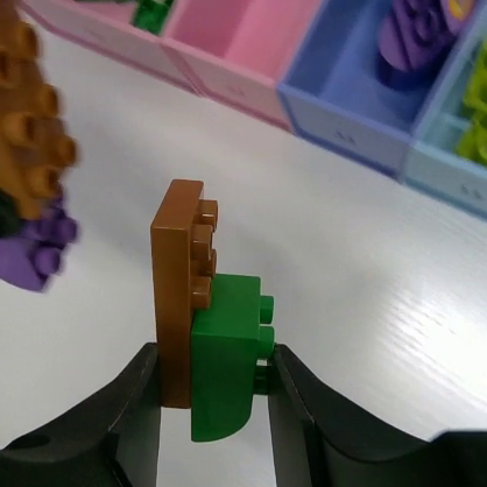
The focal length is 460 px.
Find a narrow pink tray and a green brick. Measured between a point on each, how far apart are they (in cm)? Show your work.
Narrow pink tray: pixel (235, 47), depth: about 31.5 cm
Green brick: pixel (231, 334), depth: about 12.7 cm
Gap in the image plane: about 17.8 cm
Depth gap = 31.5 - 12.7 = 18.8 cm
Distance = sqrt(gap in the image plane^2 + depth gap^2) = sqrt(17.8^2 + 18.8^2) = 25.9 cm
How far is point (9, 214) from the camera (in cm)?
12.4
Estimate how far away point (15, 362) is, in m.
0.363
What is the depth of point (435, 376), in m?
0.276
